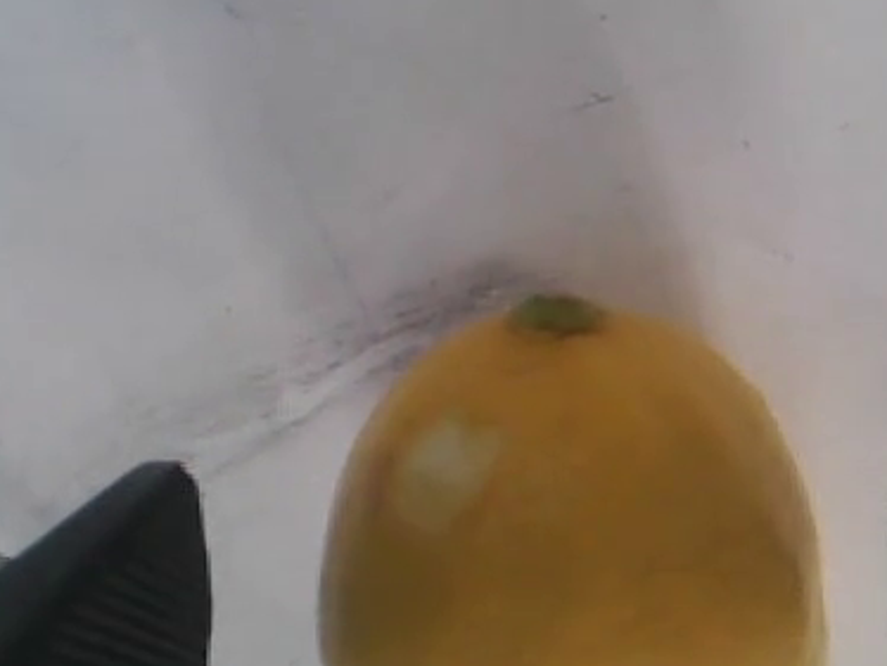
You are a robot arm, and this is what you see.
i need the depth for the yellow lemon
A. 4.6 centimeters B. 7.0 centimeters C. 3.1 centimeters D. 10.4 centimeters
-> D
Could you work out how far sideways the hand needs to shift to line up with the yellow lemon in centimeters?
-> 0.2 centimeters right
